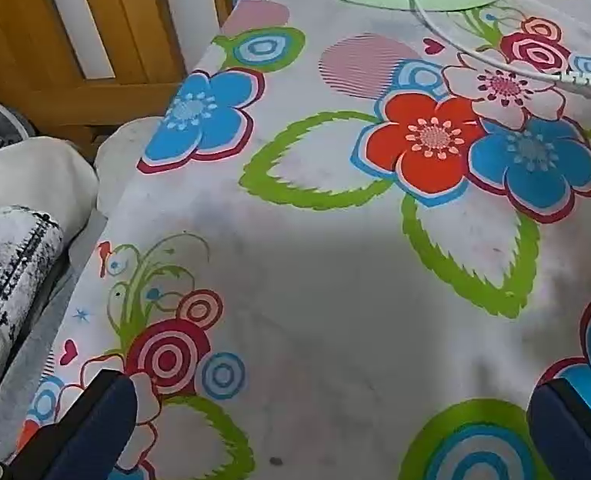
Operator: Which is closest to the camera between the point at <106, 340> and the point at <398, 182>? Answer in JSON.
Robot: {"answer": "point at <106, 340>"}
Operator: Which is closest to the camera between the point at <309, 181> and the point at <445, 336>? Answer in JSON.
Robot: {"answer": "point at <445, 336>"}
Operator: Which is closest to the camera between the point at <146, 179> and the point at <316, 364>? Answer in JSON.
Robot: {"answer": "point at <316, 364>"}
